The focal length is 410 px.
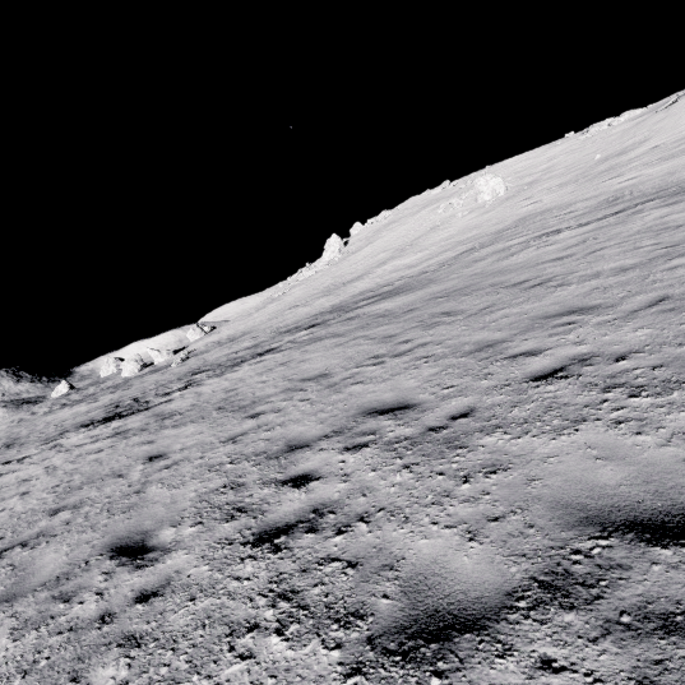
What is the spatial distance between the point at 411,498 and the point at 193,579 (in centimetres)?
237

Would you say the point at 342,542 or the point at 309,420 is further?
the point at 309,420

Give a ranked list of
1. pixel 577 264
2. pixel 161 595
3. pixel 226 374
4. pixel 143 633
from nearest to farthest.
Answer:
pixel 143 633
pixel 161 595
pixel 577 264
pixel 226 374

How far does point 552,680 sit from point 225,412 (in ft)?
30.7

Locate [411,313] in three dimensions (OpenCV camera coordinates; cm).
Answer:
(232, -95, 1373)

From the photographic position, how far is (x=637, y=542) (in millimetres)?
2632

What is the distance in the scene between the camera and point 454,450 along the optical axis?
15.0 ft

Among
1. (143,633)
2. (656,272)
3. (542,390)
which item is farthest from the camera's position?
(656,272)

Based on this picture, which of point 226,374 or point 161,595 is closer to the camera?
point 161,595

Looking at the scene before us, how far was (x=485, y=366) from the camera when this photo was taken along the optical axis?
673 centimetres

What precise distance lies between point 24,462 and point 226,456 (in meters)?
12.8

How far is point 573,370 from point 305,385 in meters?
6.12

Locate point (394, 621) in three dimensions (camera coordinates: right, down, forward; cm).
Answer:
(36, 193, 274)

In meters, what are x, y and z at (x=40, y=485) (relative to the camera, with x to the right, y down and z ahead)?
(-7.84, 3.73, 10.56)

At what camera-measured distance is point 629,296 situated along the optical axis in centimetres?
735

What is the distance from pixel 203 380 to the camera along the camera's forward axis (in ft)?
58.2

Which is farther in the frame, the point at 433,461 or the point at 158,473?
the point at 158,473

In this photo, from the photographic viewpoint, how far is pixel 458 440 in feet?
15.6

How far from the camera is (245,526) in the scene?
4709mm

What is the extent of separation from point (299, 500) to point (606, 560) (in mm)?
3188

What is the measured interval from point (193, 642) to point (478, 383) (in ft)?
15.6

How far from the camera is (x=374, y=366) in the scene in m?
9.30

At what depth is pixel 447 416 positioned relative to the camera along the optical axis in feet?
18.0
